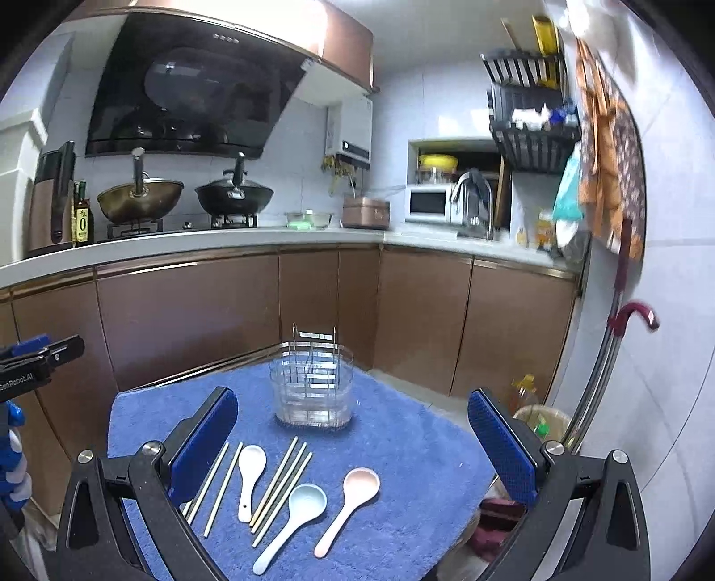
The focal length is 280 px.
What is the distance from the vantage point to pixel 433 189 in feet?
5.163

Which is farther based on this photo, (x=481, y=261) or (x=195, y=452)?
(x=481, y=261)

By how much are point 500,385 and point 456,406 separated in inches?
10.17

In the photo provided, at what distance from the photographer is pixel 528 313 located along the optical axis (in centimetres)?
92.4

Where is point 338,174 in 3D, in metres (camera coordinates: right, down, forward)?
(-0.097, -0.925, 1.696)

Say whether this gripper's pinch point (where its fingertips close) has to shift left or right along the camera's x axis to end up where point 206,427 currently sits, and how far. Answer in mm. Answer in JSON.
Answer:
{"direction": "left", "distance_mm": 54}

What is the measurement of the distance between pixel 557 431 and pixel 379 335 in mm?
976

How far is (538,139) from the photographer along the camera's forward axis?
75.4cm

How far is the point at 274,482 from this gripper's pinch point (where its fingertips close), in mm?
315

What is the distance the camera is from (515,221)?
1.305m

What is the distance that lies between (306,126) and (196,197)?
83.9 centimetres

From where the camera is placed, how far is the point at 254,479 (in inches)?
12.88

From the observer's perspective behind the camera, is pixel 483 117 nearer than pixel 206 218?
No

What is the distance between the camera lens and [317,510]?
0.938 feet

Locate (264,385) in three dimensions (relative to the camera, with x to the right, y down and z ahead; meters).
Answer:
(-0.204, 0.169, 0.591)

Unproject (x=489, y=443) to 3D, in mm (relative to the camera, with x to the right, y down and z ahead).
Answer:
(53, 52, 89)

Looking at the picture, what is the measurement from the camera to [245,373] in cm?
63.0

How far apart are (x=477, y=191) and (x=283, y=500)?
1.492m

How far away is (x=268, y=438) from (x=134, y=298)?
0.463 meters

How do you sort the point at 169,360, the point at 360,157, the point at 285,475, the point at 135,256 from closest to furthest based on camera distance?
the point at 285,475, the point at 135,256, the point at 169,360, the point at 360,157

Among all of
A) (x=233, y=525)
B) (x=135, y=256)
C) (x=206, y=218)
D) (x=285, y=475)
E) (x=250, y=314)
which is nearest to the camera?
(x=233, y=525)

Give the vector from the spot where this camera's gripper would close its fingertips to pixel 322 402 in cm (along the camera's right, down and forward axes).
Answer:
(-5.3, 11.8, 31.8)

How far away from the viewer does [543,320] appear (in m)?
0.889

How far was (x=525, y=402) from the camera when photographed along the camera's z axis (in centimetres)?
84.5

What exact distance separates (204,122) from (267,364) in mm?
1032

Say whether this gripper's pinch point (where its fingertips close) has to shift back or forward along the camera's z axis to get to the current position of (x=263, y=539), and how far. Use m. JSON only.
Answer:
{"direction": "forward", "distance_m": 0.108}
